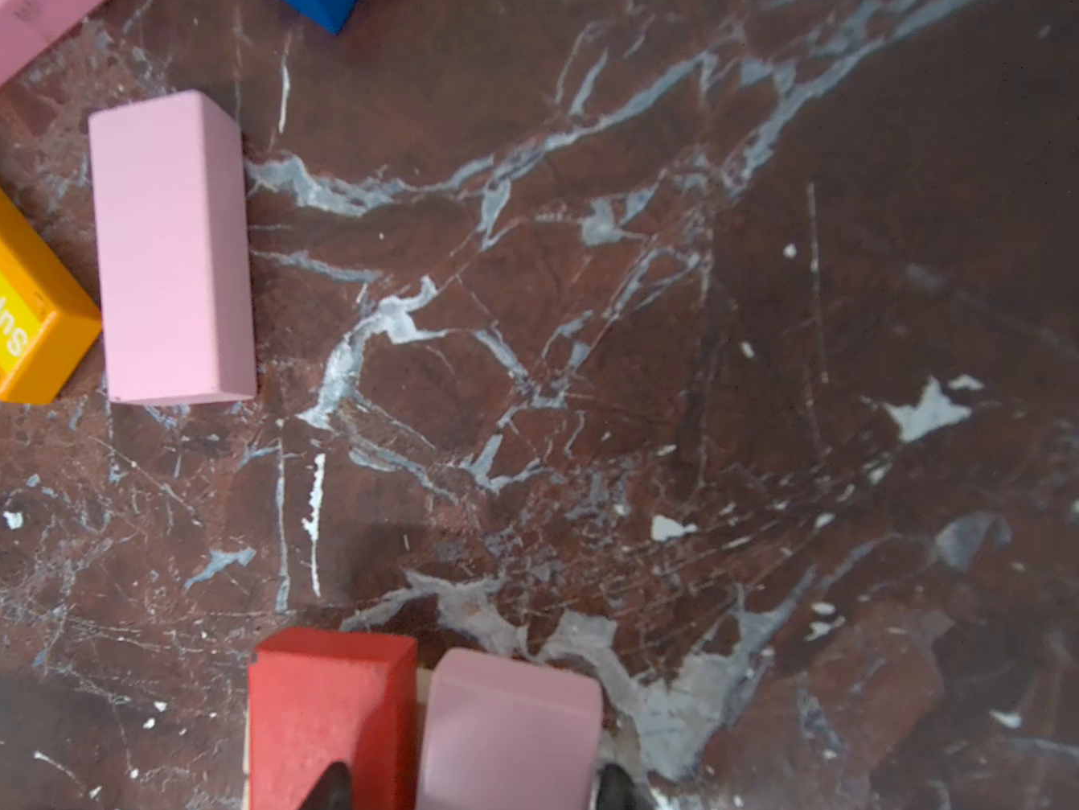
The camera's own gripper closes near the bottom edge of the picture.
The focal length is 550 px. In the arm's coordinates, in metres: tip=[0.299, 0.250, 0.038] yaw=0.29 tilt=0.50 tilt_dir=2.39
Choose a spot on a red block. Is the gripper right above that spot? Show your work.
Red block: at (329, 709)
Going straight down, the gripper lands at: (465, 783)
Gap right in the image ≈ -0.025 m
Gap up in the image ≈ 0.011 m
Image right, in the arm's axes = (cos(yaw), sin(yaw)) = (cos(0.29), sin(0.29)) = (0.958, 0.286)
Image up, in the arm's axes = (-sin(yaw), cos(yaw)) = (-0.286, 0.958)
Move = gap right * image right + gap up * image up = -0.025 * (0.958, 0.286) + 0.011 * (-0.286, 0.958) = (-0.027, 0.003) m
Target = tip + move = (0.299, 0.250) + (-0.027, 0.003) = (0.272, 0.253) m
Length of the move = sqrt((-0.027)^2 + 0.003^2) = 0.027 m
Lined up (within 0.02 m)? 0.027 >= 0.02, so no
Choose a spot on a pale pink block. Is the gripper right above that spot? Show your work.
Pale pink block: at (510, 744)
Going straight down, the gripper lands at: (465, 783)
Gap right in the image ≈ 0.008 m
Gap up in the image ≈ 0.007 m
Image right, in the arm's axes = (cos(yaw), sin(yaw)) = (cos(0.29), sin(0.29)) = (0.958, 0.286)
Image up, in the arm's axes = (-sin(yaw), cos(yaw)) = (-0.286, 0.958)
Move = gap right * image right + gap up * image up = 0.008 * (0.958, 0.286) + 0.007 * (-0.286, 0.958) = (0.006, 0.009) m
Target = tip + move = (0.299, 0.250) + (0.006, 0.009) = (0.305, 0.259) m
Length of the move = sqrt(0.006^2 + 0.009^2) = 0.011 m
Lined up (within 0.02 m)? 0.011 < 0.02, so yes
